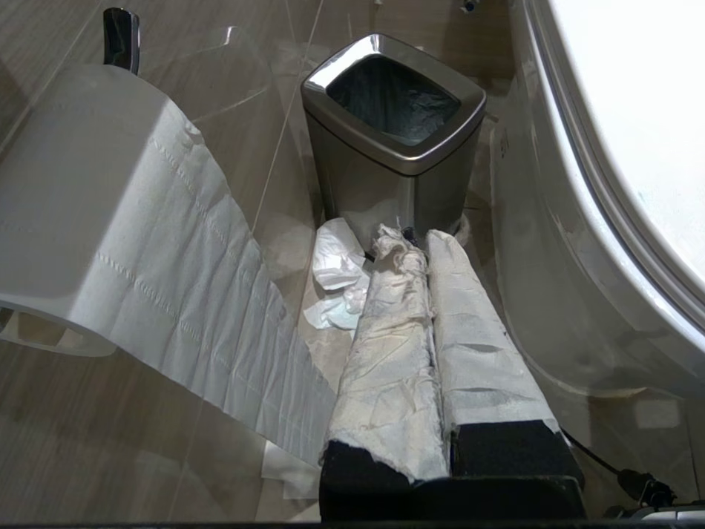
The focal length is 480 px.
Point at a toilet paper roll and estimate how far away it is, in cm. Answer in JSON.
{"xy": [102, 244], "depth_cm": 17.0}
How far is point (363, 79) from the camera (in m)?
0.721
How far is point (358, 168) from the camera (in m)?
0.665
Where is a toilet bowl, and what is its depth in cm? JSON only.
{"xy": [672, 133], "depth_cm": 38.5}
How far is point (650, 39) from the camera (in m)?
0.435
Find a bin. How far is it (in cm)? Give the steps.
Pixel: (395, 107)
Endpoints: (314, 154), (481, 120)
Span in pixels = sqrt((481 - 314)**2 + (154 - 120)**2) = 170 px
Real span ~ 24.5 cm
Distance from the camera = focal length * real span / span in pixels = 480 * 24.5 / 170 = 69.2 cm
